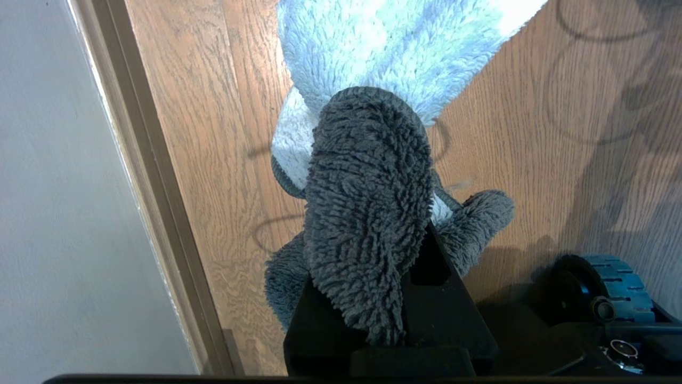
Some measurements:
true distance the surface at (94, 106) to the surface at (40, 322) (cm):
23.6
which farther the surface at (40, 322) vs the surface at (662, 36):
surface at (662, 36)
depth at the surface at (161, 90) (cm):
47.6
